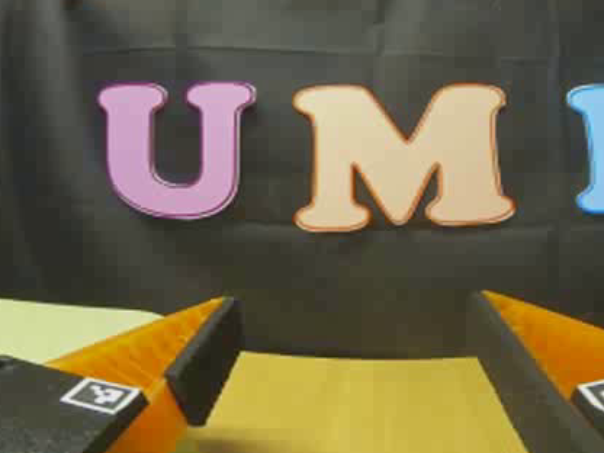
(1) is the camera less than 990 millimetres away from the surface at (x=202, y=141)
Return a boolean.
Solution: True
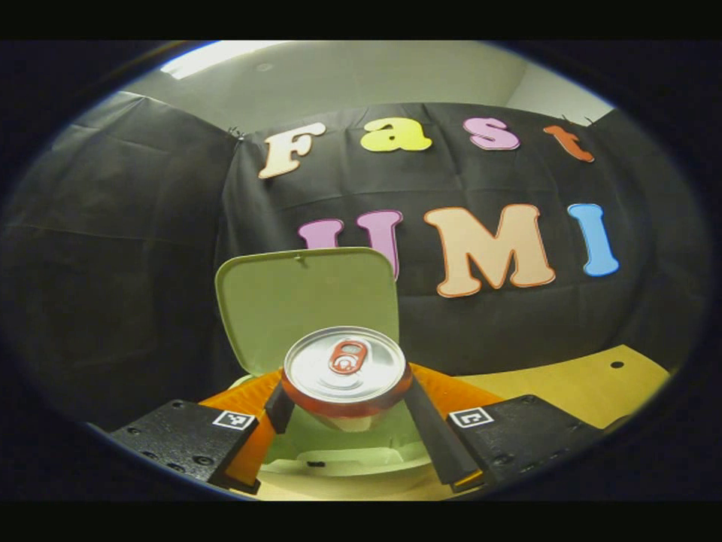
(2) is the camera less than 60 millimetres away from the can at (x=345, y=373)
Return a boolean.
Solution: False
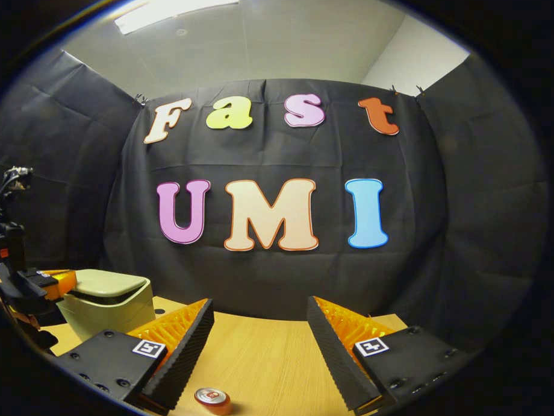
(3) is the camera less than 70 millimetres away from the pale green bin at (x=108, y=307)
Return a boolean.
Solution: False
